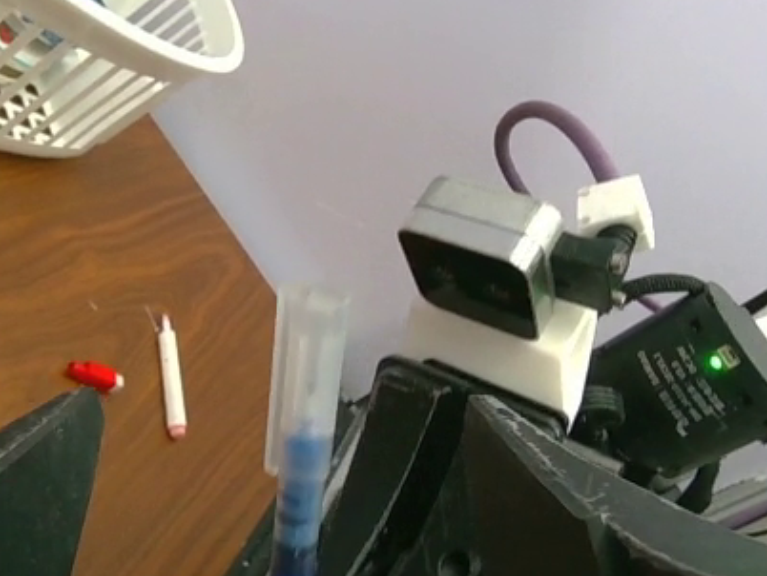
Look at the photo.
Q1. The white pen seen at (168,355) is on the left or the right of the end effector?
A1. My answer: left.

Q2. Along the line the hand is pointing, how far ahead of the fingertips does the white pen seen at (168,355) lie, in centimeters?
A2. 26.8 cm ahead.

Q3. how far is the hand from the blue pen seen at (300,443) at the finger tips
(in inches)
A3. Looks like 0.3 in.

